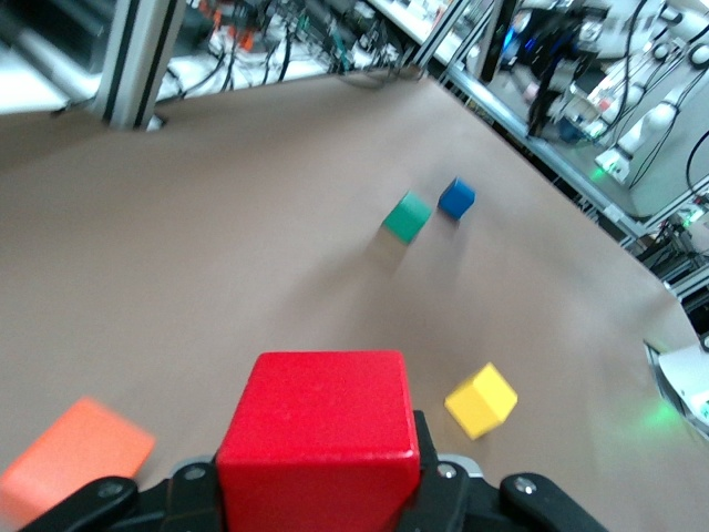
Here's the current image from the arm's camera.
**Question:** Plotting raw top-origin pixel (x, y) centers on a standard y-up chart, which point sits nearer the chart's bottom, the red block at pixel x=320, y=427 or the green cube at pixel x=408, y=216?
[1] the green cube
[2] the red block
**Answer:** [1]

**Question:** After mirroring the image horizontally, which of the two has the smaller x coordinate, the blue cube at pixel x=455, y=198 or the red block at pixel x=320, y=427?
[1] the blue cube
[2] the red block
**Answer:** [1]

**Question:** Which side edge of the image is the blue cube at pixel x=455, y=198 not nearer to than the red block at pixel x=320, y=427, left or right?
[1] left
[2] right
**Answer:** [1]

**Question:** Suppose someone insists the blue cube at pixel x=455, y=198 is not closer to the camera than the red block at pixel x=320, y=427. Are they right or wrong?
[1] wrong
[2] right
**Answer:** [2]

